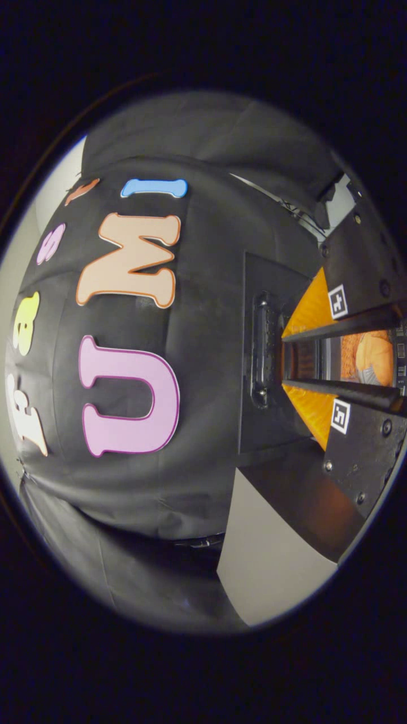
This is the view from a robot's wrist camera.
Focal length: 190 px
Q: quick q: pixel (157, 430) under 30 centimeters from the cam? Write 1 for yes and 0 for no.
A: 0
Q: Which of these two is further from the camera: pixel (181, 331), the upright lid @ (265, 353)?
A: pixel (181, 331)
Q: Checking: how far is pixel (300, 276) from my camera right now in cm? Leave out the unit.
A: 38.5
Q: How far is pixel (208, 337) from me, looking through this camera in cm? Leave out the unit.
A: 48.0
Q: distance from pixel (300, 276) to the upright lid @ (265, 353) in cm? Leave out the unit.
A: 26.0
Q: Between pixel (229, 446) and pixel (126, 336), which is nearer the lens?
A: pixel (126, 336)
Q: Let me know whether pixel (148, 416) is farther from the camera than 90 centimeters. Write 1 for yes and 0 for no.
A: 0
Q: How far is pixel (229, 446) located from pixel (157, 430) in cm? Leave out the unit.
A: 24.4
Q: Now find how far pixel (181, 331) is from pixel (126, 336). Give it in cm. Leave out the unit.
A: 16.0
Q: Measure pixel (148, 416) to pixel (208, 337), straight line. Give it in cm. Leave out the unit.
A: 27.1
